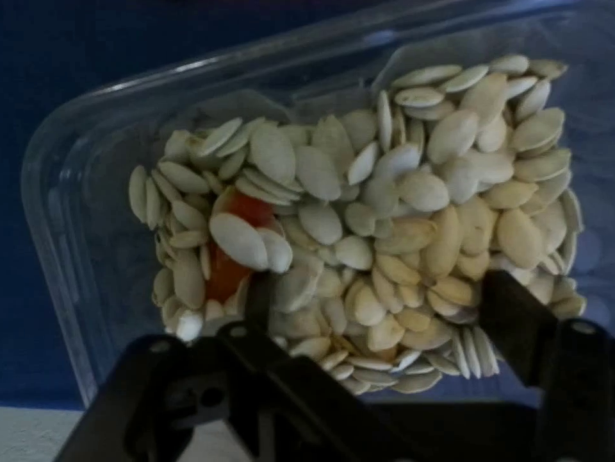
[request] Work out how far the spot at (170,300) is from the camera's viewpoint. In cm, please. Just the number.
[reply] 16.5
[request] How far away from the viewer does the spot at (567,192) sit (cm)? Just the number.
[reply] 16.0
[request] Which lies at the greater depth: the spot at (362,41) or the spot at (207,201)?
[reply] spot at (207,201)
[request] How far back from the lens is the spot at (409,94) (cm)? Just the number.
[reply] 14.4
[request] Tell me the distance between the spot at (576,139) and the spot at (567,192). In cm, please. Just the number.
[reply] 1.8
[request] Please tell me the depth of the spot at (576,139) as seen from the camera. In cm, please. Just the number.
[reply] 16.1
